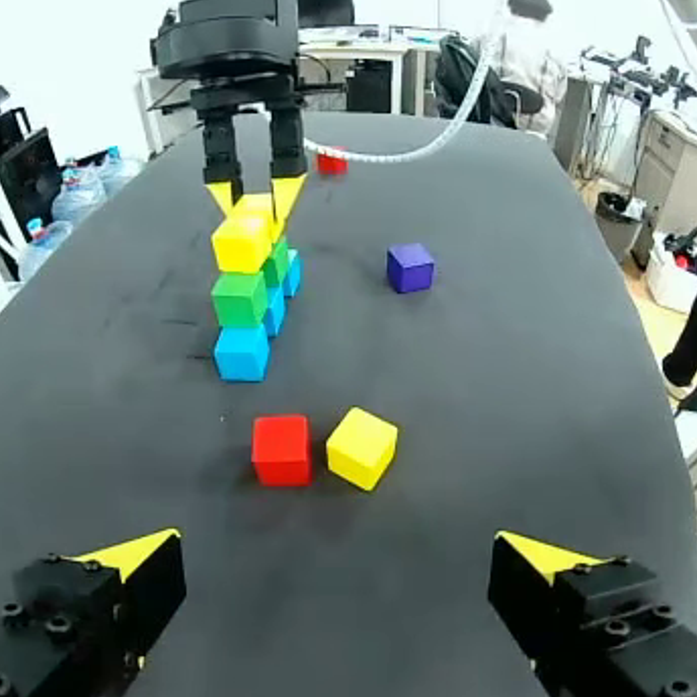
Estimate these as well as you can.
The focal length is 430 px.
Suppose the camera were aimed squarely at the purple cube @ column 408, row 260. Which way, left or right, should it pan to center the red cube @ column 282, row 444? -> left
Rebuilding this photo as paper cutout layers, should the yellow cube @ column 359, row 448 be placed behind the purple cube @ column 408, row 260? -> no
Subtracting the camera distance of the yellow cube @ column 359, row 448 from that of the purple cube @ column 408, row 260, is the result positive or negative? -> positive
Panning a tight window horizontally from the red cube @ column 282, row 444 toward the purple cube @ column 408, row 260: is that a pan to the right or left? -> right
